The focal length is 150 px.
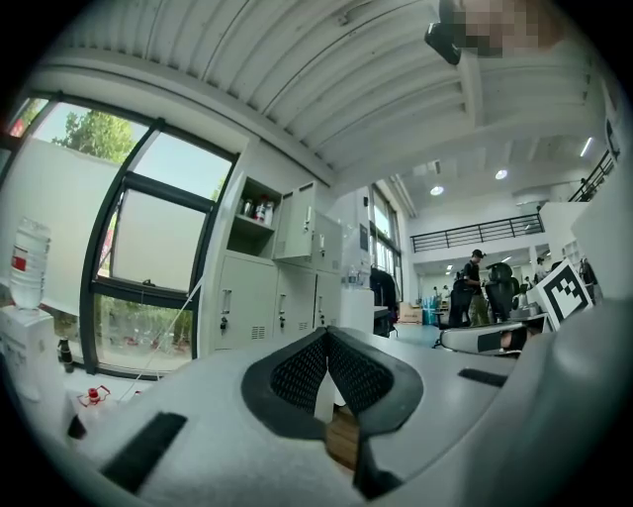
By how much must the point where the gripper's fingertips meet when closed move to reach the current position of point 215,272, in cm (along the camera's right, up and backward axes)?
(-46.1, -2.9, -45.4)

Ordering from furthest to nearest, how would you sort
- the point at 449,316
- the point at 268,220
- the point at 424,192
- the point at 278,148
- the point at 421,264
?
1. the point at 421,264
2. the point at 424,192
3. the point at 449,316
4. the point at 278,148
5. the point at 268,220

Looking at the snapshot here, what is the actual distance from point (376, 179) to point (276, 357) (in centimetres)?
205.3

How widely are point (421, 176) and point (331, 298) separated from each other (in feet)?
18.679

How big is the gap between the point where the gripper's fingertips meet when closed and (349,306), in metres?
1.143

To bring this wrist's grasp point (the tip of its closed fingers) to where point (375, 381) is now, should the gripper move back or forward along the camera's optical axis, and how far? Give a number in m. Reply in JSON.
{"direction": "back", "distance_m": 0.052}

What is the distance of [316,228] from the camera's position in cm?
107.4

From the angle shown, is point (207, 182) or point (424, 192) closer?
point (207, 182)

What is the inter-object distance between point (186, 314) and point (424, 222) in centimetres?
767.5

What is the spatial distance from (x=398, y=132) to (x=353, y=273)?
160.7 centimetres

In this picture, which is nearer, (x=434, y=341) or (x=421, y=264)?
(x=434, y=341)

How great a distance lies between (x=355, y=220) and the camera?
97.29 inches

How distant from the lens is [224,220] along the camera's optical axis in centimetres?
70.0

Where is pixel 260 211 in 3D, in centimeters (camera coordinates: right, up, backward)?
(-37.1, 26.3, -87.3)

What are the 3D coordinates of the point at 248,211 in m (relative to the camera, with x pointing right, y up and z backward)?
(-0.447, 0.265, -0.862)

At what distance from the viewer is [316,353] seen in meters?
0.090

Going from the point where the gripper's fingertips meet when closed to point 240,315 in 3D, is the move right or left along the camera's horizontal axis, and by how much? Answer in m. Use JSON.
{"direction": "left", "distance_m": 0.374}

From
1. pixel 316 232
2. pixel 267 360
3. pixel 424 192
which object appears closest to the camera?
pixel 267 360

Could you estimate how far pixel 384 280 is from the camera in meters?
2.517

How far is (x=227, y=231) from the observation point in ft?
2.054

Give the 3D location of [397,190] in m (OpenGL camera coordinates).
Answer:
(2.892, 2.388, -5.048)

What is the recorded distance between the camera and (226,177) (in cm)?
122.7

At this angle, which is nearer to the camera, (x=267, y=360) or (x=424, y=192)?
(x=267, y=360)

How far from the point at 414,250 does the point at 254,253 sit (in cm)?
672.0

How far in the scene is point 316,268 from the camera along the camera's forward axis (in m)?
1.009

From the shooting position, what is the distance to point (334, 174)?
1.980 m

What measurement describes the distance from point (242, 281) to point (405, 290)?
18.706 feet
